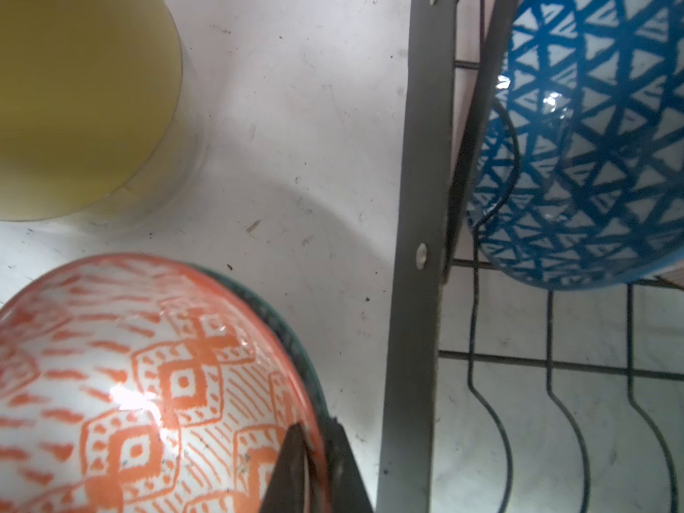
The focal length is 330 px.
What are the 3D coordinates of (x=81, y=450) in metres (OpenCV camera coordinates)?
(-0.092, 0.064, 0.109)

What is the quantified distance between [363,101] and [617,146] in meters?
0.114

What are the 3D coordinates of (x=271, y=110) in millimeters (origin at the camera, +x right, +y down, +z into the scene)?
(-38, -73, 173)

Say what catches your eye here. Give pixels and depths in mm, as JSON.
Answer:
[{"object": "orange-patterned bowl", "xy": [113, 409], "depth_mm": 115}, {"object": "table", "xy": [305, 117], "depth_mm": 174}]

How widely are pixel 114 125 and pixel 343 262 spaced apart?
10.8 cm

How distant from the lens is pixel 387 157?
17.7cm

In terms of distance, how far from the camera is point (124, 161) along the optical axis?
111 millimetres

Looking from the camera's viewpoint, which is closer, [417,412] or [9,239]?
[417,412]

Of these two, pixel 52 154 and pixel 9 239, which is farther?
pixel 9 239

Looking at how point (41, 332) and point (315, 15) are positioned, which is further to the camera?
point (315, 15)

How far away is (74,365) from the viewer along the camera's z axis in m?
0.106

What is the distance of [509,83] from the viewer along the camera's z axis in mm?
159

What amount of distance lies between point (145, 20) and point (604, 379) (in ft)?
0.764

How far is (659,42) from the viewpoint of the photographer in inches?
5.13

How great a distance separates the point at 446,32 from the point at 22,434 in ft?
0.607

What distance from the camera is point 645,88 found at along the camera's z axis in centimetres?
13.7

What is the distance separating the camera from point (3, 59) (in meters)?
0.062

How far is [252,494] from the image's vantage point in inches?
4.71
